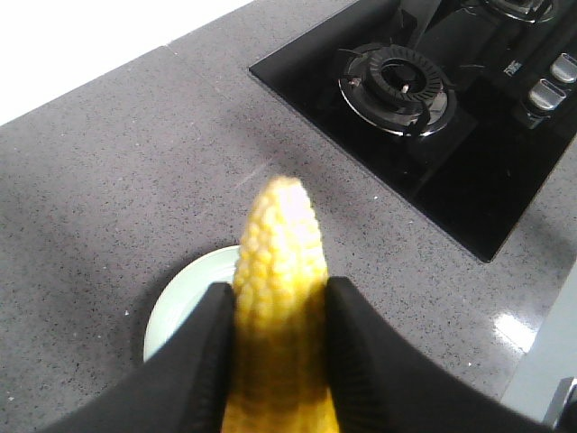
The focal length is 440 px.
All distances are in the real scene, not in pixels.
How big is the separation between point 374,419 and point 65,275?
447mm

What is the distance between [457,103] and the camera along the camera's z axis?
0.671m

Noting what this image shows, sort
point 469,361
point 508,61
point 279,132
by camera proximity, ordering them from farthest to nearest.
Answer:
point 508,61
point 279,132
point 469,361

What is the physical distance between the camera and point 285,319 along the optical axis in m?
0.102

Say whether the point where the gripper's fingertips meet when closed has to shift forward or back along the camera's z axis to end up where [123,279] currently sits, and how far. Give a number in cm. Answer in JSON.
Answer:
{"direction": "forward", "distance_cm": 33.9}

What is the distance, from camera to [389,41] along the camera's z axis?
0.731 m

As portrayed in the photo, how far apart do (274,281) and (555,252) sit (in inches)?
23.11

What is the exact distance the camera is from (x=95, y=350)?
1.375 ft

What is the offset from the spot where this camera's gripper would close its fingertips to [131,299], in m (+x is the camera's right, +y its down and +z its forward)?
(-0.150, 0.074, 0.329)

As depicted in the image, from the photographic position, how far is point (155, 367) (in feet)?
0.250

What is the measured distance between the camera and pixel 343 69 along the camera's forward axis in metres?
0.663

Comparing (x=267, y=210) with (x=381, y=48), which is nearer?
(x=267, y=210)

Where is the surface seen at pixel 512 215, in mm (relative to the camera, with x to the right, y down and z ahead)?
(301, 24, 581)

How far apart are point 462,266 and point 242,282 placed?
0.489 metres

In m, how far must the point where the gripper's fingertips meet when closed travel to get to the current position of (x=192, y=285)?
0.341

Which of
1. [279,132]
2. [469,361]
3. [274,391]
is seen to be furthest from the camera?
[279,132]

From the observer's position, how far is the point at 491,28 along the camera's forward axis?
80.5 cm

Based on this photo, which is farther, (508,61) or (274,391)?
(508,61)

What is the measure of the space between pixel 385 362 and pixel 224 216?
0.449 meters

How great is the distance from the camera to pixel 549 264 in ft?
1.831

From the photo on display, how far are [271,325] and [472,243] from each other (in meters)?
0.509

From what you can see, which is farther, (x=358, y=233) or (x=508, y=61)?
(x=508, y=61)

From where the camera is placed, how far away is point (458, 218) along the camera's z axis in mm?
567

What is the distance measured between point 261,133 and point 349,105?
0.137 meters

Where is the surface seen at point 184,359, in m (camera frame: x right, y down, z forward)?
(-0.017, 0.029, 0.079)

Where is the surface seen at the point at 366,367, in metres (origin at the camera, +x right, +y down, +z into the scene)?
(0.015, 0.030, 0.079)

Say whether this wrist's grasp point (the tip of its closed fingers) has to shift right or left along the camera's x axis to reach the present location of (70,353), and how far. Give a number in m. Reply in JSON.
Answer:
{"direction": "left", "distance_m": 0.194}
